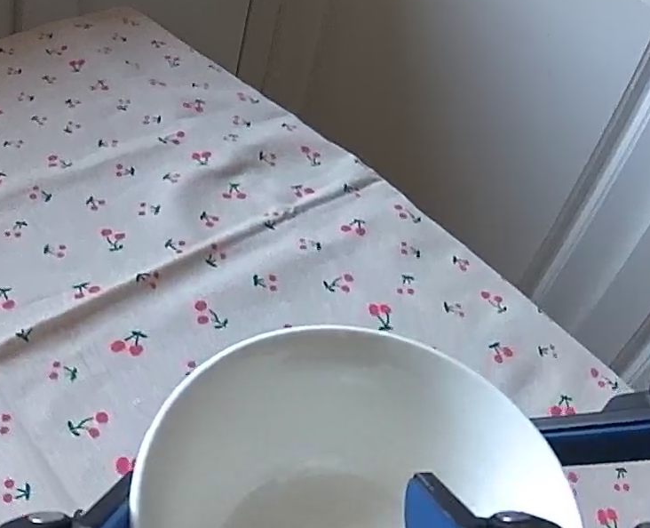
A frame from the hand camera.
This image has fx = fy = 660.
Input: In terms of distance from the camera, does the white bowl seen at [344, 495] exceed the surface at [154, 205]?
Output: no
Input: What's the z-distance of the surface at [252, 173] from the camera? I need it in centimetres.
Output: ~41 centimetres
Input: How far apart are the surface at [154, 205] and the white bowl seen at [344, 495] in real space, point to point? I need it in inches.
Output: ~9 inches
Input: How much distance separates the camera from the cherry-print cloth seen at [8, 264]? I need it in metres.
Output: ~0.31 metres
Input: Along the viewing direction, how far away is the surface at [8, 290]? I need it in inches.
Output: ~12 inches
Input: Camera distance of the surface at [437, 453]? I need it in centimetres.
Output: ~17 centimetres
